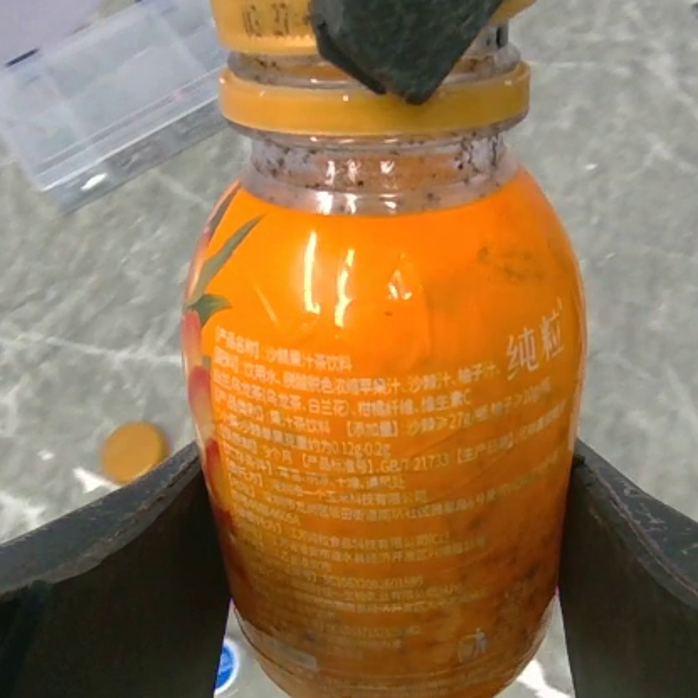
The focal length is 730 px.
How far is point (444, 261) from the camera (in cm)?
8.7
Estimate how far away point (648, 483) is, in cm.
41.5
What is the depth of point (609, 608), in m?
0.103
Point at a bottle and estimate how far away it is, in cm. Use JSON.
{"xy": [384, 293], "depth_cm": 8.6}
